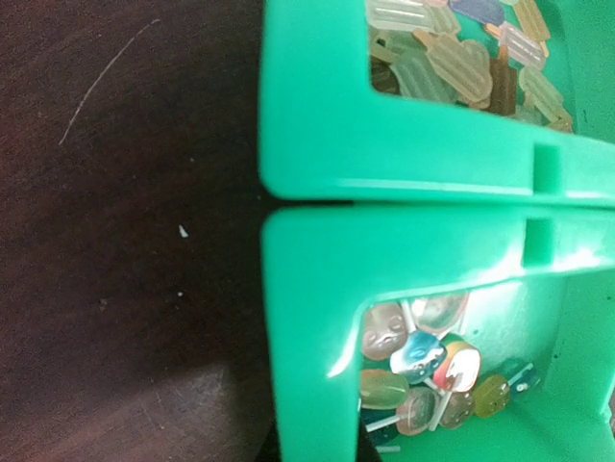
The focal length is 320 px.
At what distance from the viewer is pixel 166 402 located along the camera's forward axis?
0.350 feet

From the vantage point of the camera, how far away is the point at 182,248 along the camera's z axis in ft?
0.338

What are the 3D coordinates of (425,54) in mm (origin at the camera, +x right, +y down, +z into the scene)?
(41, -70, 103)

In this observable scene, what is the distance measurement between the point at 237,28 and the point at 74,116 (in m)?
0.065

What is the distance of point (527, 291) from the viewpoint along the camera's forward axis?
131 millimetres

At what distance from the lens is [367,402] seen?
0.114m

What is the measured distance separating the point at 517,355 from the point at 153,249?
0.171m

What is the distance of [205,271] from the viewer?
0.107m

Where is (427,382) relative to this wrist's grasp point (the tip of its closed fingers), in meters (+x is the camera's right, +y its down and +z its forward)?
(0.045, 0.006, 0.028)

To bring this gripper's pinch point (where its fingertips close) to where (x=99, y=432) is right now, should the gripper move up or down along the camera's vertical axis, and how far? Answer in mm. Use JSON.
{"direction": "down", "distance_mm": 26}

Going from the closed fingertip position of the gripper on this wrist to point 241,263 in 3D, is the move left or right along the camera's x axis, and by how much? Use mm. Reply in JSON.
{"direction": "left", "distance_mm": 27}

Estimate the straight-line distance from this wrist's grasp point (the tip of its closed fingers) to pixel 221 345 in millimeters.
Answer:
43

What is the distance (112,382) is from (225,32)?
13.5 cm

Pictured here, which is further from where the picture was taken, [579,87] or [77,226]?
[579,87]

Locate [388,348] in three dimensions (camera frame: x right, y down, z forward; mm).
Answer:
(28, 41, 116)

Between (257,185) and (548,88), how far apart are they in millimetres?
139

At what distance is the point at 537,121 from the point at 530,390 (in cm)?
13.8

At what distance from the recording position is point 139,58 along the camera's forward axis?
87 millimetres

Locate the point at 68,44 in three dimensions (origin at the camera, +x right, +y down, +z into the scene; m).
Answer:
(-0.086, -0.068, 0.076)

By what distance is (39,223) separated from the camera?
0.082 m

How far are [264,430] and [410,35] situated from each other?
17.1 cm

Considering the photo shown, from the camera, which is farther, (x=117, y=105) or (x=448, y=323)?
(x=448, y=323)

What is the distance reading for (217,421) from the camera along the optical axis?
0.116m

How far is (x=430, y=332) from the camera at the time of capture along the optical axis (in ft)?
0.389
